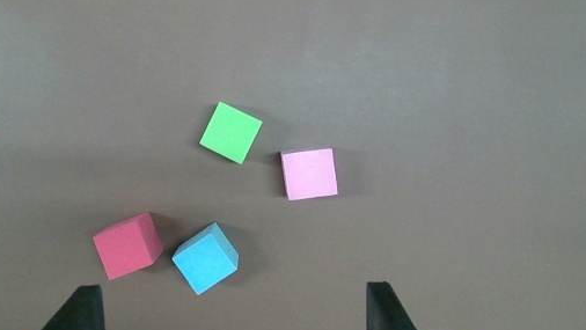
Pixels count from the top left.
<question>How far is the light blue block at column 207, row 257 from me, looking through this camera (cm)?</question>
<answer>56.3 centimeters.</answer>
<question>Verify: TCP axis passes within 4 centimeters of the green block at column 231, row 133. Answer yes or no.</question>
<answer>Yes.</answer>
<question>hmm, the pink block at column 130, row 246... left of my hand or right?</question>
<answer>Left.</answer>
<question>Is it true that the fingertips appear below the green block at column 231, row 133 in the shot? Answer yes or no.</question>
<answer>Yes.</answer>
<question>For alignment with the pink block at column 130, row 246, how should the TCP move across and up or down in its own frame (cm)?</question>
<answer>Left by 15.6 centimeters, down by 13.6 centimeters.</answer>
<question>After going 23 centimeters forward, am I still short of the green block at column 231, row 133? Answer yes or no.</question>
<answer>Yes.</answer>
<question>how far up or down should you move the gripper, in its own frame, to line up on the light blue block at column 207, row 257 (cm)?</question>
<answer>Down by 15.0 centimeters.</answer>
